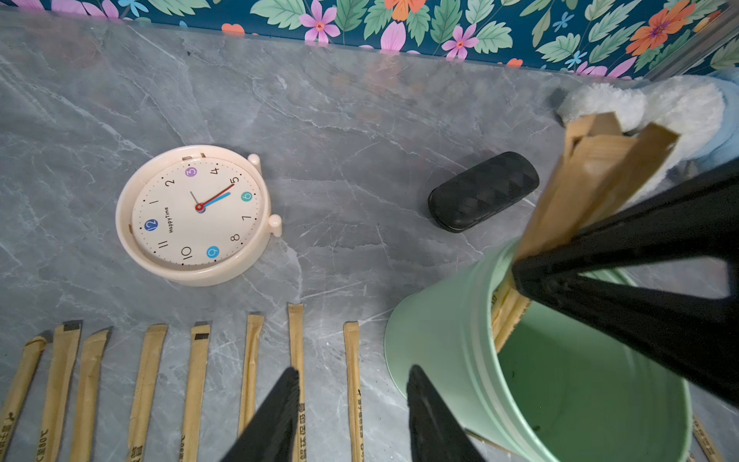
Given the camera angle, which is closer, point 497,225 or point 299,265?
point 299,265

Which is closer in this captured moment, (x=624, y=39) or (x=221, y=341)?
(x=221, y=341)

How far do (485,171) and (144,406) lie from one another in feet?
1.277

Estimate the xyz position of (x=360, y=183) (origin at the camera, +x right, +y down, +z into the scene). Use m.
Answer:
(0.003, -0.056, 0.316)

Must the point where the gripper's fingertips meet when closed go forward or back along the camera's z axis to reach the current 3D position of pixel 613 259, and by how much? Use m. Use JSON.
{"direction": "back", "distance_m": 0.017}

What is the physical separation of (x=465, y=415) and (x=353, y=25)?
1.580 ft

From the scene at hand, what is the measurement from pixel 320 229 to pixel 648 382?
25.2cm

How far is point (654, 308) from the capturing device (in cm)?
8.3

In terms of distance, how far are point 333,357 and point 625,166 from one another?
0.749 ft

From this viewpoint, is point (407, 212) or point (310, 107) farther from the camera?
point (310, 107)

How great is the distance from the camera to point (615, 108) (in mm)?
385

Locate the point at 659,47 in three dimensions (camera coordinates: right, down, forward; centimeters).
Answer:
(59.4, -33.9, 50.7)

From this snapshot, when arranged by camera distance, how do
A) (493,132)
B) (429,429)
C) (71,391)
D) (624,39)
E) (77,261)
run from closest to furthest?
(429,429), (71,391), (77,261), (493,132), (624,39)

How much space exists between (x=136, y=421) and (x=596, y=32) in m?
0.809

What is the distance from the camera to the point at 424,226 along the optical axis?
309 millimetres

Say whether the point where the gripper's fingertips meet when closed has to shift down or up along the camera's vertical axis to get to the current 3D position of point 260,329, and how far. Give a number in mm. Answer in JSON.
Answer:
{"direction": "down", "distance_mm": 32}

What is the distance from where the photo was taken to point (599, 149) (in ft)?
0.278

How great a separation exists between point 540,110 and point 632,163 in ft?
1.503

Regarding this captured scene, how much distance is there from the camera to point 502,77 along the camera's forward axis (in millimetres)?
455

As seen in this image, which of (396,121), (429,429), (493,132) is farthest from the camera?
(493,132)

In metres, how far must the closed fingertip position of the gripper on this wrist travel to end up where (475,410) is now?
0.068

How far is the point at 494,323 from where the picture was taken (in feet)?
0.409

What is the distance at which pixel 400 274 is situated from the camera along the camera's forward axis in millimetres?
280

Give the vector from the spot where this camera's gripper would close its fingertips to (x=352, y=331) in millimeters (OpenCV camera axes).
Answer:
(-5, 39, 153)

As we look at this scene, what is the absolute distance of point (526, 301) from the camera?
121 millimetres

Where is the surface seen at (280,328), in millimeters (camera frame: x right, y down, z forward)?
(-71, 84, 239)

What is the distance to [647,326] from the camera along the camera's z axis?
0.082 m
